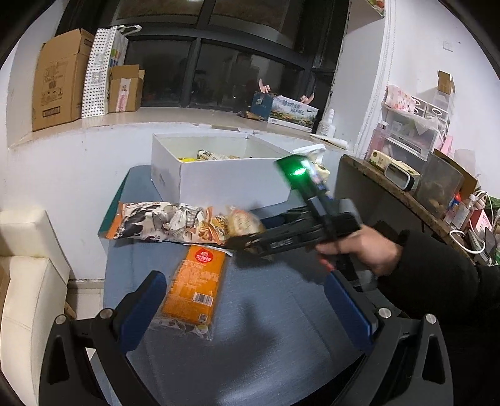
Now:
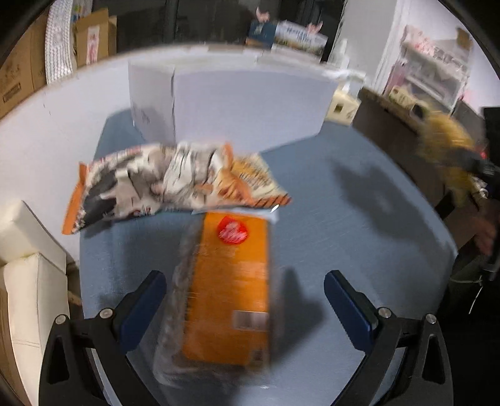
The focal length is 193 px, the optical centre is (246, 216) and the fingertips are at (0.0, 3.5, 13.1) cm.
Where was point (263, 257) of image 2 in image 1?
[218, 271]
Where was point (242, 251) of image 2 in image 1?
[207, 266]
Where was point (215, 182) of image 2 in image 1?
[197, 227]
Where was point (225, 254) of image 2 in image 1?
[197, 266]
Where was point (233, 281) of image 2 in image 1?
[198, 279]
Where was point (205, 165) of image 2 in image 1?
[193, 217]
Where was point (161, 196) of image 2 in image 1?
[167, 230]
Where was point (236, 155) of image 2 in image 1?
[214, 214]
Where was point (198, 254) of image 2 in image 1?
[182, 264]
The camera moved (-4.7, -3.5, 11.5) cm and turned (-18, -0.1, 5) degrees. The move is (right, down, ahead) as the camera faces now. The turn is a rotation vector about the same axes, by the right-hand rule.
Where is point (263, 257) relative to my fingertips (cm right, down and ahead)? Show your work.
Same point in image 1: (218, 271)
Lens distortion: small
Corrected for the turn = (218, 271) rotated by (18, 0.1, -5) degrees = (222, 211)
Parallax in y = 211 - 257 = -46 px
Pixels from centre = 211 - 216 = -5 px
Depth = (focal length × move down - pixels from centre × move ahead) / parallax = (193 × (-3.5) - (-5) × 11.5) / (-46) = (-675.5 - (-57.5)) / (-46) = -618 / (-46) = 13.4 cm
Right of the camera ≈ 1.2 cm
Down from the camera ≈ 3.0 cm
From the fingertips = (right, down, depth) - fingertips = (1.2, 3.0, 13.4) - (0.0, 3.5, 13.1) = (1.2, -0.5, 0.3) cm
Is that point where the fingertips would close? yes
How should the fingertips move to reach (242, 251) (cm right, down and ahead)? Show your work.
Same point in image 1: (207, 266)
Lens distortion: too large to triangulate
Estimated depth ≈ 14.3 cm
Right of the camera = (x - centre x) × depth / focal length = (242 - 246) × 14.3 / 193 = -0.3 cm
Down from the camera = (y - centre y) × depth / focal length = (251 - 216) × 14.3 / 193 = 2.6 cm
From the fingertips = (right, down, depth) - fingertips = (-0.3, 2.6, 14.3) - (0.0, 3.5, 13.1) = (-0.3, -0.9, 1.2) cm
Is that point where the fingertips would close? maybe
